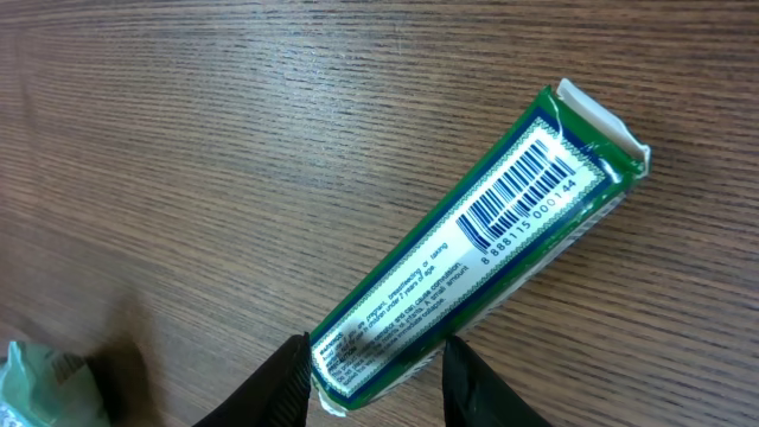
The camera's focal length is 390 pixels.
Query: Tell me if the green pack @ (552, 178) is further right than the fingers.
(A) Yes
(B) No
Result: A
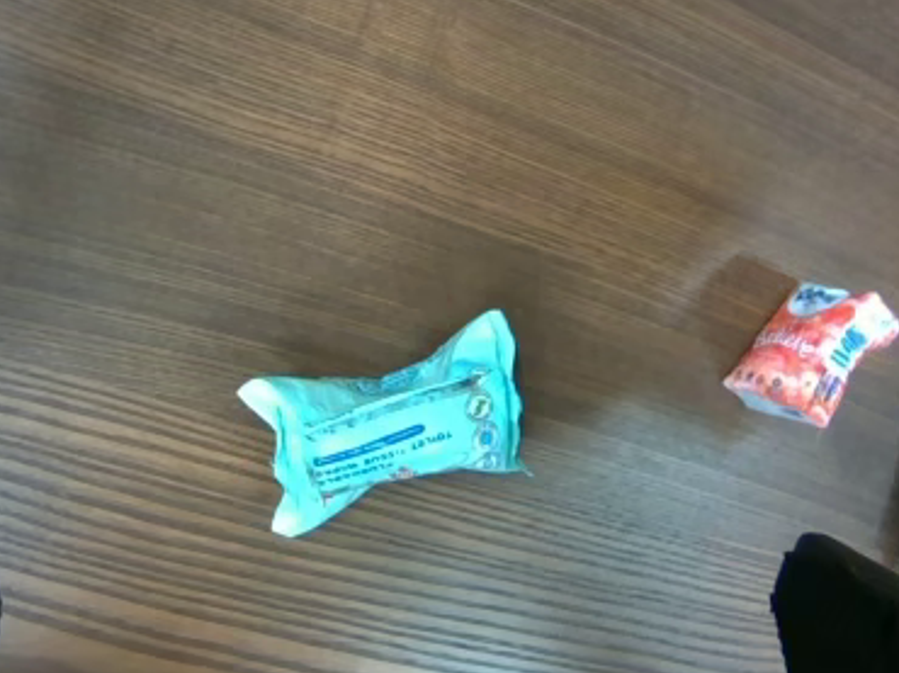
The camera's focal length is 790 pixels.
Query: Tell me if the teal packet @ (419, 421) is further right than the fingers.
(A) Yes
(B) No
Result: A
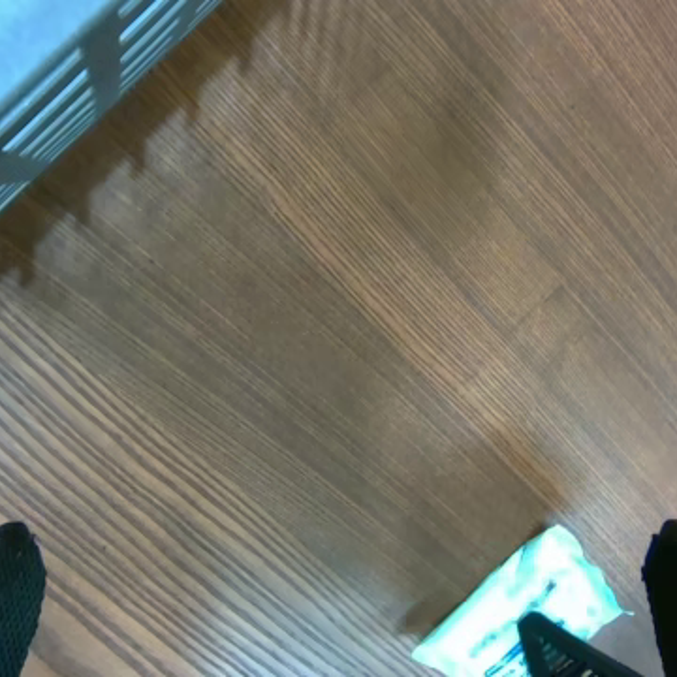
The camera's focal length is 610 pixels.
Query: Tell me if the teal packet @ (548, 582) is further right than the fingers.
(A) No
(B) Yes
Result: B
